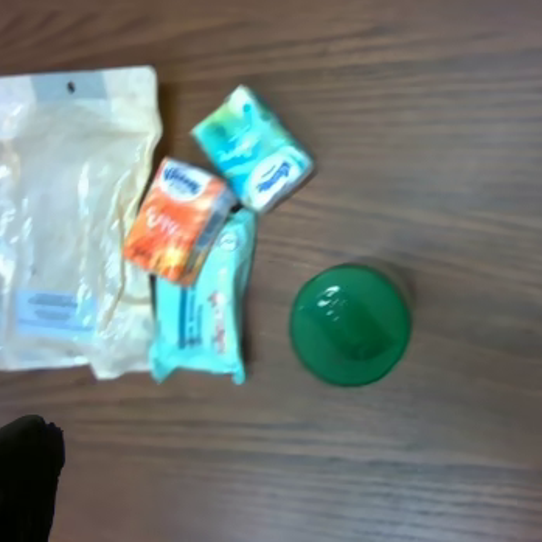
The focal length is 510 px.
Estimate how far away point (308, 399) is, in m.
0.365
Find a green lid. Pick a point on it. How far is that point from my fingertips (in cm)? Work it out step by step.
Where the fingertips would meet: pixel (317, 445), depth ~ 9.5 cm
Green lid: pixel (348, 325), depth ~ 26.7 cm
Forward = object depth - fingertip depth = 26.7 - 9.5 = 17.2 cm
Right of the fingertips ~ 1.6 cm
Down from the fingertips ~ 0.0 cm
Straight-line distance = sqrt(forward**2 + right**2 + down**2) = sqrt(17.2**2 + 1.6**2 + 0.0**2) = 17.3 cm
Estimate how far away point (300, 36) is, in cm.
35.8
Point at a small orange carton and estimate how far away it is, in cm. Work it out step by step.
Position in the image: (190, 199)
Edges: (153, 271), (203, 171)
Size in pixels = sqrt((203 - 153)**2 + (271 - 171)**2) = 112 px
True size ~ 7.3 cm
Distance from the camera = focal length * true size / size in pixels = 510 * 7.3 / 112 = 33.2 cm
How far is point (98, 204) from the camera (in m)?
0.360
